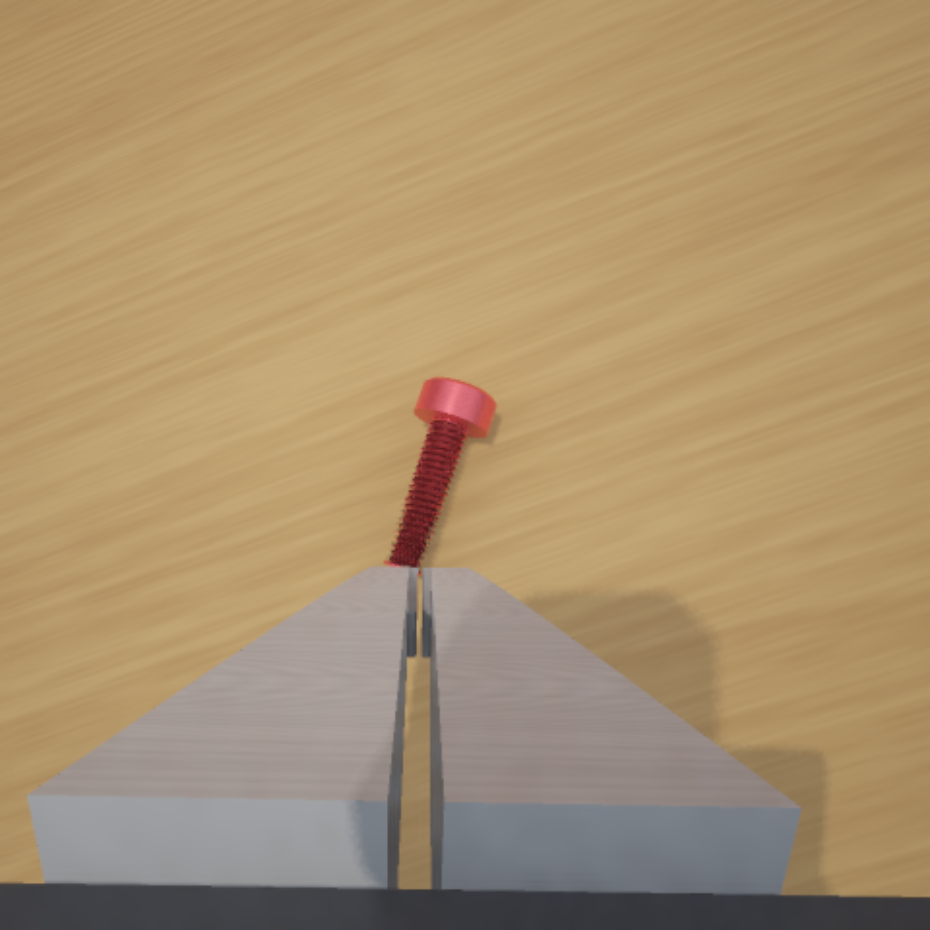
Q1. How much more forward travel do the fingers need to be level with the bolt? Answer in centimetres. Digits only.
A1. 3.5

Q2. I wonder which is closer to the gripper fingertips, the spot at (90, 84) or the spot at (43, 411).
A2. spot at (43, 411)

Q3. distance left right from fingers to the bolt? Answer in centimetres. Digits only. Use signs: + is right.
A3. 0.4

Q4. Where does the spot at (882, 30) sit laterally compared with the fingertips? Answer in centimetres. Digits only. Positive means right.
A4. 12.3

